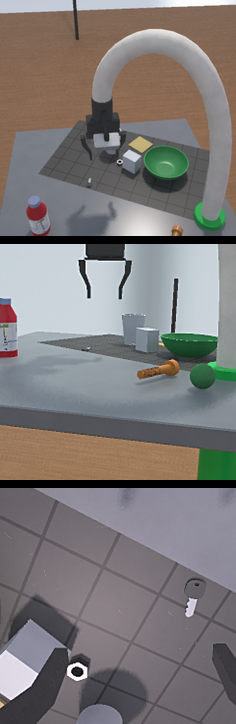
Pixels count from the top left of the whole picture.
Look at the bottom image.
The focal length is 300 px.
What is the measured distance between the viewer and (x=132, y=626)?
29.3 cm

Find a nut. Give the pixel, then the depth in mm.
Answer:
(76, 673), 312 mm

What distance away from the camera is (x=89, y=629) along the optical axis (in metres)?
0.30

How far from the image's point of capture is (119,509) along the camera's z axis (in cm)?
25.1

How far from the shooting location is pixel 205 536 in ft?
0.83

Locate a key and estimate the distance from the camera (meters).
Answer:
[194,595], 0.272 meters

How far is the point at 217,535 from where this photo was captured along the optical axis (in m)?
0.25

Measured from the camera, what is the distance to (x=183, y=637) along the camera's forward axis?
0.29m

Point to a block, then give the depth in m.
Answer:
[20, 661], 0.248 m
